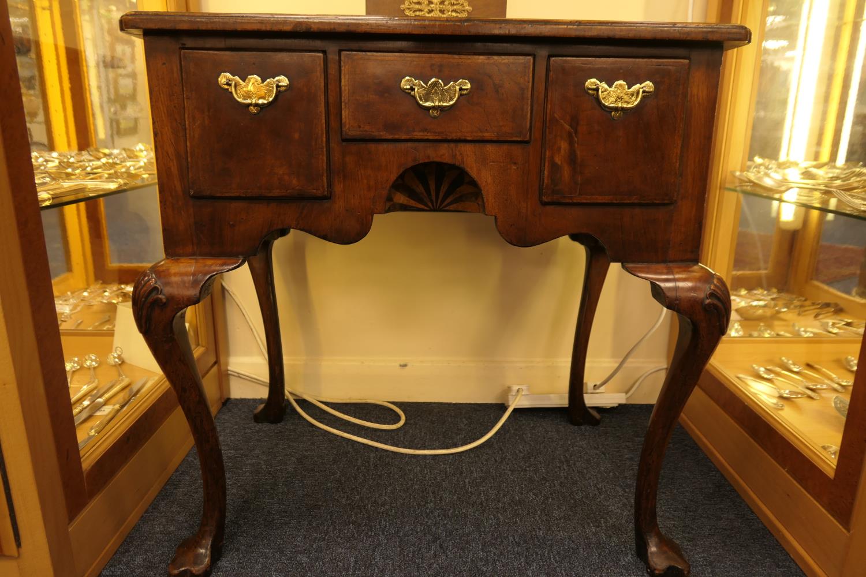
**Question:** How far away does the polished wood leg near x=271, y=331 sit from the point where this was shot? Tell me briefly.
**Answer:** Close to 1248 millimeters.

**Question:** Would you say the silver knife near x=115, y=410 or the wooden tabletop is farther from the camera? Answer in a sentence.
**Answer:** That would be the silver knife.

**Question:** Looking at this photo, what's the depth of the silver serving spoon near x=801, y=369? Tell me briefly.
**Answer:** Roughly 1148 millimeters from the viewpoint.

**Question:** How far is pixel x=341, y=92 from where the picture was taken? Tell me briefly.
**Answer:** Roughly 850 millimeters.

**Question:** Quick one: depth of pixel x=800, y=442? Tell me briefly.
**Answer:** Maybe 1005 millimeters.

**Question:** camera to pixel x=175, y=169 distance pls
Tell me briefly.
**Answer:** Close to 854 millimeters.

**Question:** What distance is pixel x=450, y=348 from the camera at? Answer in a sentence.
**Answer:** I'd say 1363 millimeters.

